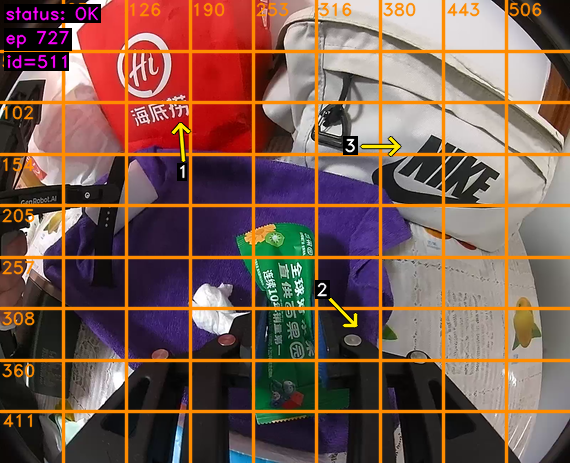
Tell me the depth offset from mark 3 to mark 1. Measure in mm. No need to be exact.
66
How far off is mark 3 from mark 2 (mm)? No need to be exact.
134
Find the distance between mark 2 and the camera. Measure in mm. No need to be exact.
132
